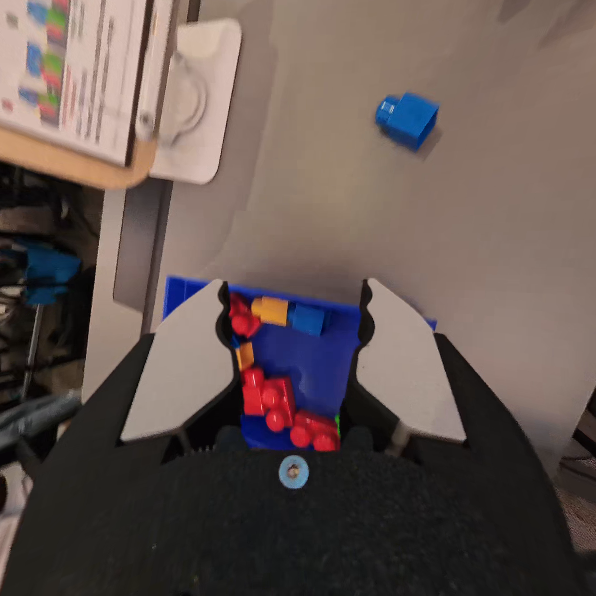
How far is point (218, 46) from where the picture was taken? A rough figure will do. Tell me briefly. Approximately 37 cm.
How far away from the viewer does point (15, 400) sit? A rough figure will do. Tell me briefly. I'd estimate 205 cm.
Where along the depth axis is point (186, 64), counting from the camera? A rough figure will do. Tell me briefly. Roughly 39 cm.
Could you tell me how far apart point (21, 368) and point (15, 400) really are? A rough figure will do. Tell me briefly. About 209 cm, straight-line.
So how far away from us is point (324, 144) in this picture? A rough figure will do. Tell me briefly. 32 cm, roughly.
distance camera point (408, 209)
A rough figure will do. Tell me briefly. Roughly 28 cm.
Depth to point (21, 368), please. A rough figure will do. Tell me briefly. It's 74 cm away.
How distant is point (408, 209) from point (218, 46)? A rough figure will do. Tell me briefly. Looks like 37 cm.
